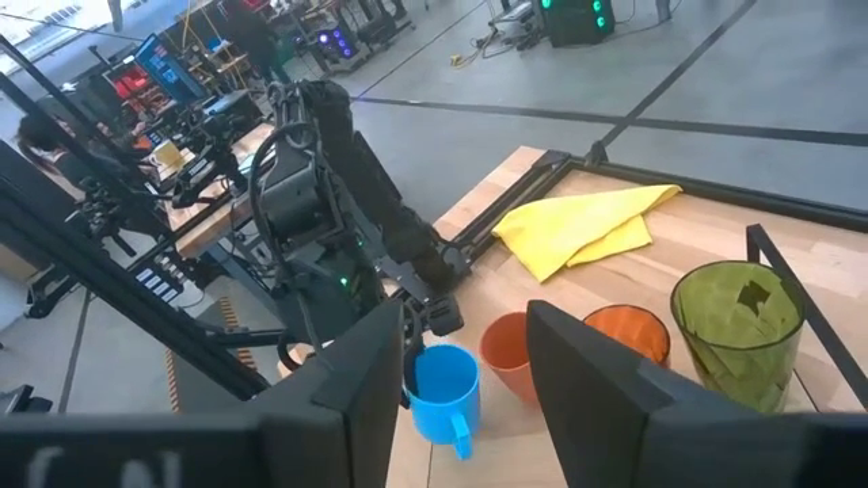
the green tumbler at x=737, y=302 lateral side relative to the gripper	right
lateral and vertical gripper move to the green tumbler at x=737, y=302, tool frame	0.26 m right, 0.13 m down
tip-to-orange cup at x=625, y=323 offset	0.19 m right, 0.18 m down, 0.30 m forward
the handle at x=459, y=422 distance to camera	0.48 m
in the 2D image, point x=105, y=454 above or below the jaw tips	below
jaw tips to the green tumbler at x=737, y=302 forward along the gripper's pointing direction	0.25 m
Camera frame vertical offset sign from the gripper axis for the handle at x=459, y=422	down
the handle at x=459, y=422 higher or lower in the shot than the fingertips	lower
